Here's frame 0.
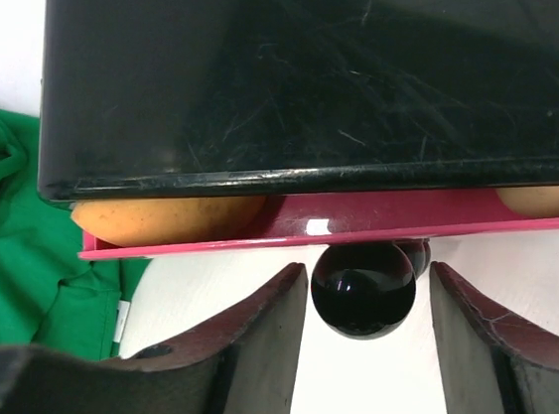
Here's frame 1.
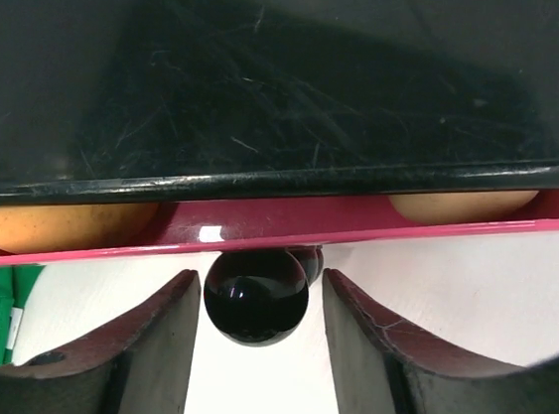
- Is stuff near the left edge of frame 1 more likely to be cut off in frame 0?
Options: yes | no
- no
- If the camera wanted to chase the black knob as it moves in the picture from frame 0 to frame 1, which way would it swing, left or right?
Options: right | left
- left
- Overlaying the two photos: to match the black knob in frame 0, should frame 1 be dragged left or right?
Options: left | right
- right
